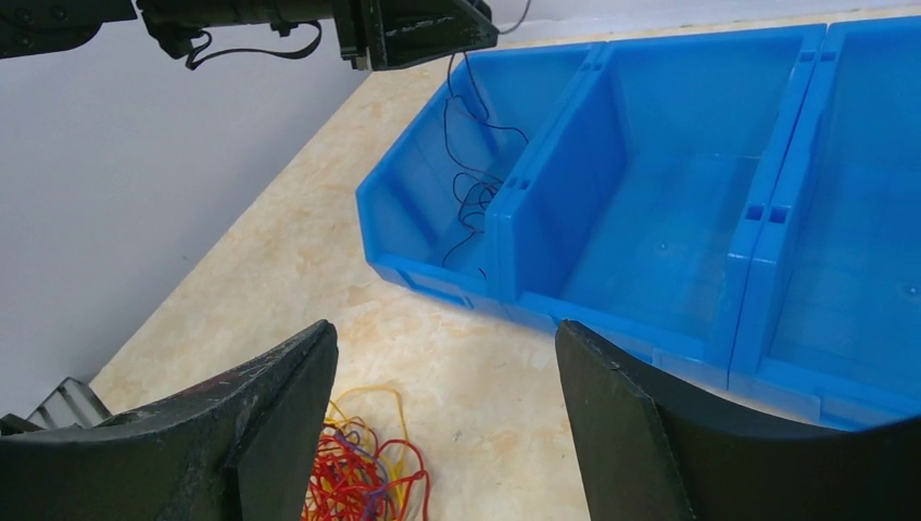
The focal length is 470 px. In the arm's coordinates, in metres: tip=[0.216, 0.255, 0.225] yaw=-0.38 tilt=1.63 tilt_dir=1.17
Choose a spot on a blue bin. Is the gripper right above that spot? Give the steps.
Blue bin: pixel (631, 223)
Going straight down, the gripper lands at: (584, 513)
Error right in the image ≈ 0.085 m
Error up in the image ≈ 0.221 m
Image right, in the arm's axes = (cos(yaw), sin(yaw)) = (cos(-0.38), sin(-0.38)) = (0.929, -0.371)
Image up, in the arm's axes = (-sin(yaw), cos(yaw)) = (0.371, 0.929)
Move = error right × image right + error up × image up = 0.085 × (0.929, -0.371) + 0.221 × (0.371, 0.929) = (0.161, 0.174) m
Goal = tip + move = (0.216, 0.255) + (0.161, 0.174) = (0.377, 0.429) m
Length of the move = √(0.161² + 0.174²) = 0.237 m
Lined up (within 0.02 m)? 0.237 ≥ 0.02, so no
